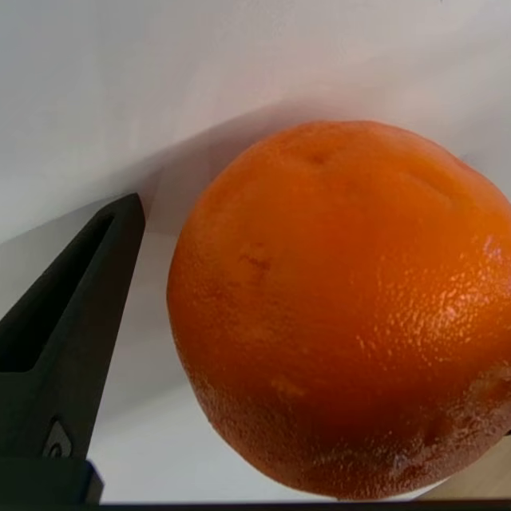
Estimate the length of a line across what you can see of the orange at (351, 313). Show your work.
Actual span ≈ 6.3 cm
Endpoints: (225, 440), (486, 179)
Span in the image = √((486 - 225)² + (440 - 179)²) = 369 px
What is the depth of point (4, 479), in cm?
5.8
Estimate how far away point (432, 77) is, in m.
0.13
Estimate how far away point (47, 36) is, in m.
0.10
